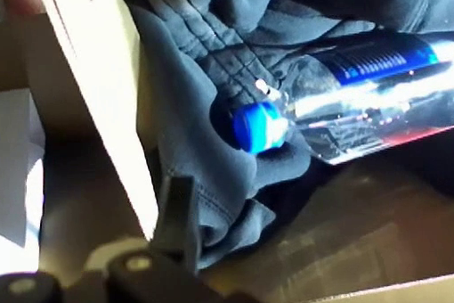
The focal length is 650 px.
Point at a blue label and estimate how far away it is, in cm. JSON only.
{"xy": [388, 53], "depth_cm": 42.3}
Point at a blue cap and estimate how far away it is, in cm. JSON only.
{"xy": [257, 120], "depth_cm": 40.7}
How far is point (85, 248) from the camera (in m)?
0.51
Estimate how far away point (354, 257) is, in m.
0.45
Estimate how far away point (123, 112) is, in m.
0.37
